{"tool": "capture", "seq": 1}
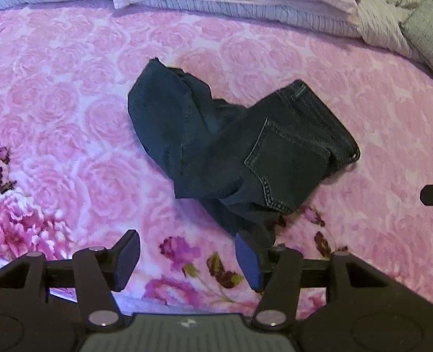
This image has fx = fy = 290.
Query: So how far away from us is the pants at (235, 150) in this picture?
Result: about 464 millimetres
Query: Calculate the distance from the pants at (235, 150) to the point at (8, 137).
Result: about 481 millimetres
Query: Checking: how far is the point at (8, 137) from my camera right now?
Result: about 494 millimetres
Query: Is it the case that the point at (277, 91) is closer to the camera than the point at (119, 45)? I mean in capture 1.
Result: yes
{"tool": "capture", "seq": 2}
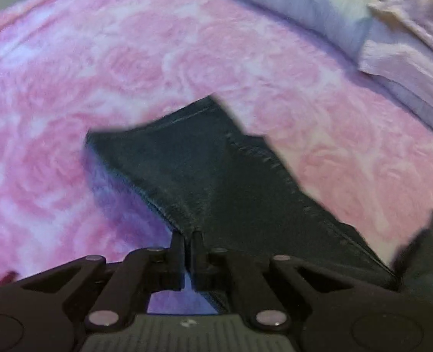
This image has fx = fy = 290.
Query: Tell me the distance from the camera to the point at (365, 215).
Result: about 296 millimetres
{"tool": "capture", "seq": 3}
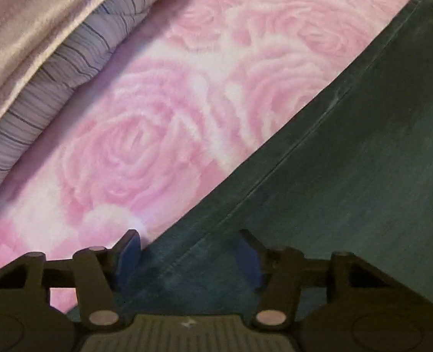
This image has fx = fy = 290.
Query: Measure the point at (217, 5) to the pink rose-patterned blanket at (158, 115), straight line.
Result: about 128 millimetres
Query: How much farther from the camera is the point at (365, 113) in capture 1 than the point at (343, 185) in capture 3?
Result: 500 millimetres
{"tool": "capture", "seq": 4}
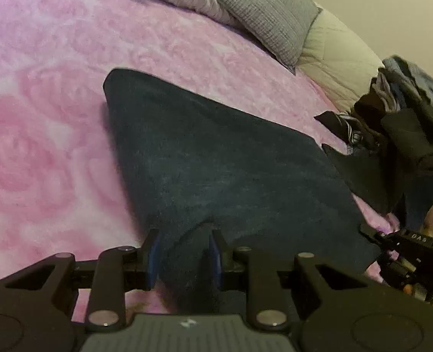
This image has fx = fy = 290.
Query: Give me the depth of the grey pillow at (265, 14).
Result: about 828 millimetres
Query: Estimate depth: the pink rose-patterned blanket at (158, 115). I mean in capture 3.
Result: about 184 millimetres
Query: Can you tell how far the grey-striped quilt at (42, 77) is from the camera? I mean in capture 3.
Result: about 151 millimetres
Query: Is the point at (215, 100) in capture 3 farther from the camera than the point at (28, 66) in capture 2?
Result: no
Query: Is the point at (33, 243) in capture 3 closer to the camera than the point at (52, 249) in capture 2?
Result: yes
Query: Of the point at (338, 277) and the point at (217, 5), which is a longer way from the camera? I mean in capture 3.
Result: the point at (217, 5)
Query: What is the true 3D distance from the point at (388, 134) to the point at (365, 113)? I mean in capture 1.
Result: about 82 millimetres
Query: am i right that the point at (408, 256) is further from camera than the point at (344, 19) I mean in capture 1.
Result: no
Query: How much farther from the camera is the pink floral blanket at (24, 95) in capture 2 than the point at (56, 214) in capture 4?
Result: 77 millimetres
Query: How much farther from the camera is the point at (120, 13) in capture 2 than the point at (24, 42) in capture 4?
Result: 133 millimetres
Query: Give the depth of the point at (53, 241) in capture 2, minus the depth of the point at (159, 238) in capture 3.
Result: 32 millimetres
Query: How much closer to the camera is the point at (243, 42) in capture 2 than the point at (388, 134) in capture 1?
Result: 177 millimetres
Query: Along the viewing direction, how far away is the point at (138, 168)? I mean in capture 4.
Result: about 209 millimetres
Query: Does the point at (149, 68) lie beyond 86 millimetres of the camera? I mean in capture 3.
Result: yes
